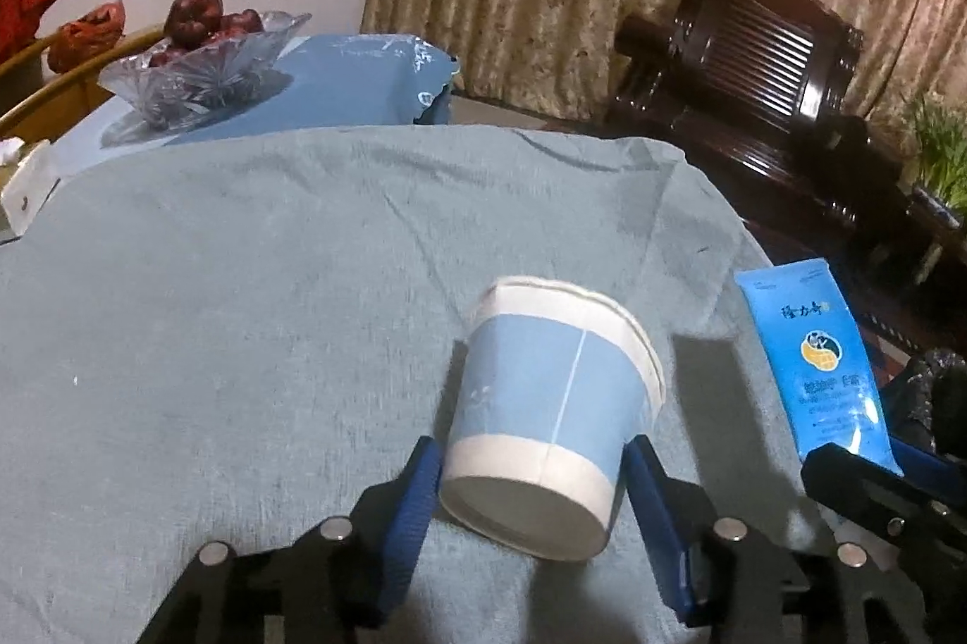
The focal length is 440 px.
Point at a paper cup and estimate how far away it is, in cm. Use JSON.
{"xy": [564, 377], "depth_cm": 11.8}
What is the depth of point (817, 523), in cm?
14.7
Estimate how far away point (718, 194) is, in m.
0.271
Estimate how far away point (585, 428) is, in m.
0.110
